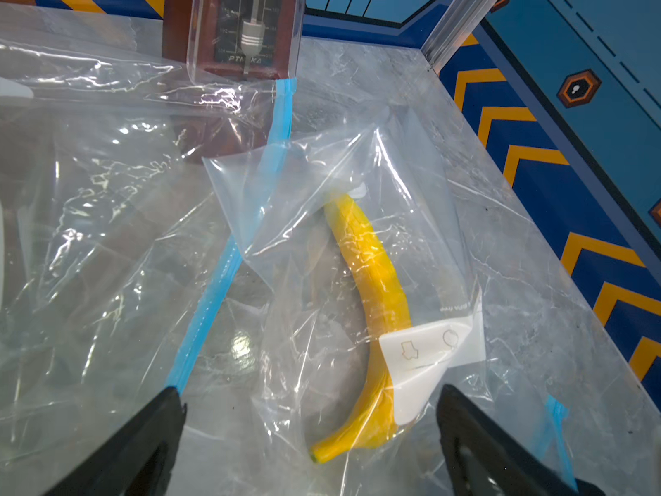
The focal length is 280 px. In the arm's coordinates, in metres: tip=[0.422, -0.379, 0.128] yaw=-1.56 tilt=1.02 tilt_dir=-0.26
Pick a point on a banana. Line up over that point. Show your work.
Banana: at (370, 428)
Where the gripper would land: (245, 400)
Gap right in the image ≈ 0.075 m
Gap up in the image ≈ -0.015 m
Image right, in the arm's axes = (cos(yaw), sin(yaw)) = (cos(-1.56), sin(-1.56)) = (0.011, -1.000)
Image up, in the arm's axes = (-sin(yaw), cos(yaw)) = (1.000, 0.011)
Move = gap right × image right + gap up × image up = 0.075 × (0.011, -1.000) + (-0.015) × (1.000, 0.011) = (-0.014, -0.075) m
New position = tip + move = (0.422, -0.379) + (-0.014, -0.075) = (0.408, -0.454) m
Distance to move = √((-0.014)² + (-0.075)²) = 0.076 m
Lined up before the move (within 0.02 m)? 0.076 ≥ 0.02, so no
